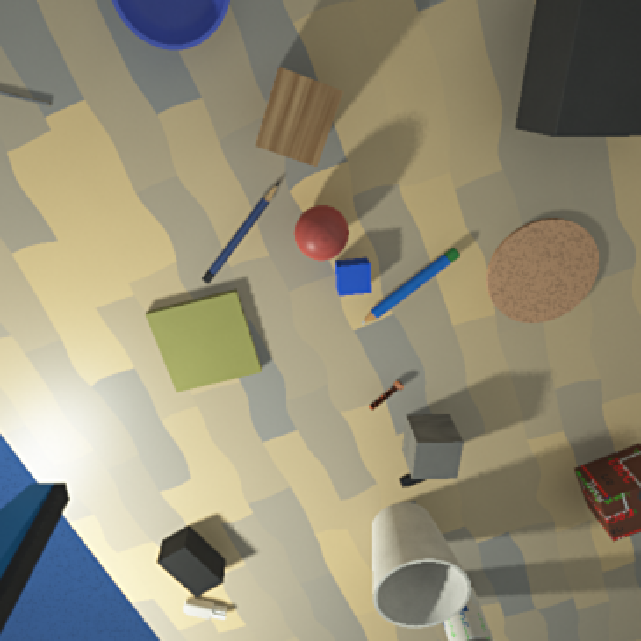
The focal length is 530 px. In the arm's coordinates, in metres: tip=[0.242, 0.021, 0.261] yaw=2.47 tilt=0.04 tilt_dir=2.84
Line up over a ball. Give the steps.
Ball: pixel (322, 232)
Spot straight below the gripper: (291, 177)
Offset right in the picture ≈ 0.021 m
Offset up in the picture ≈ -0.032 m
Picture right, in the arm's axes = (cos(yaw), sin(yaw)) = (cos(2.47), sin(2.47)) = (-0.783, 0.622)
Picture up, in the arm's axes = (-sin(yaw), cos(yaw)) = (-0.622, -0.783)
Move = offset right × picture right + offset up × picture up = 0.021 × (-0.783, 0.622) + (-0.032) × (-0.622, -0.783) = (0.003, 0.038) m
Target = tip + move = (0.242, 0.021) + (0.003, 0.038) = (0.245, 0.059) m
Distance to move = √(0.003² + 0.038²) = 0.038 m
Lined up before moving (within 0.02 m)? 0.038 ≥ 0.02, so no
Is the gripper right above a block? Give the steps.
Block: pixel (299, 116)
Spot straight below the gripper: (291, 177)
Offset right in the picture ≈ 0.004 m
Offset up in the picture ≈ 0.047 m
Picture right, in the arm's axes = (cos(yaw), sin(yaw)) = (cos(2.47), sin(2.47)) = (-0.783, 0.622)
Picture up, in the arm's axes = (-sin(yaw), cos(yaw)) = (-0.622, -0.783)
Move = offset right × picture right + offset up × picture up = 0.004 × (-0.783, 0.622) + 0.047 × (-0.622, -0.783) = (-0.032, -0.034) m
Target = tip + move = (0.242, 0.021) + (-0.032, -0.034) = (0.210, -0.013) m
Distance to move = √((-0.032)² + (-0.034)²) = 0.047 m
Lined up (within 0.02 m)? 0.047 ≥ 0.02, so no
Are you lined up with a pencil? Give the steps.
Pencil: pixel (239, 236)
Spot straight below the gripper: (291, 177)
Offset right in the picture ≈ -0.040 m
Offset up in the picture ≈ -0.042 m
Picture right, in the arm's axes = (cos(yaw), sin(yaw)) = (cos(2.47), sin(2.47)) = (-0.783, 0.622)
Picture up, in the arm's axes = (-sin(yaw), cos(yaw)) = (-0.622, -0.783)
Move = offset right × picture right + offset up × picture up = -0.040 × (-0.783, 0.622) + (-0.042) × (-0.622, -0.783) = (0.057, 0.008) m
Target = tip + move = (0.242, 0.021) + (0.057, 0.008) = (0.299, 0.029) m
Distance to move = √(0.057² + 0.008²) = 0.058 m
Lined up (within 0.02 m)? 0.058 ≥ 0.02, so no
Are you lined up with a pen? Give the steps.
Pen: pixel (413, 285)
Spot straight below the gripper: (291, 177)
Offset right in the picture ≈ 0.097 m
Offset up in the picture ≈ -0.087 m
Picture right, in the arm's axes = (cos(yaw), sin(yaw)) = (cos(2.47), sin(2.47)) = (-0.783, 0.622)
Picture up, in the arm's axes = (-sin(yaw), cos(yaw)) = (-0.622, -0.783)
Move = offset right × picture right + offset up × picture up = 0.097 × (-0.783, 0.622) + (-0.087) × (-0.622, -0.783) = (-0.022, 0.128) m
Target = tip + move = (0.242, 0.021) + (-0.022, 0.128) = (0.220, 0.149) m
Distance to move = √((-0.022)² + 0.128²) = 0.130 m
Lined up (within 0.02 m)? 0.130 ≥ 0.02, so no
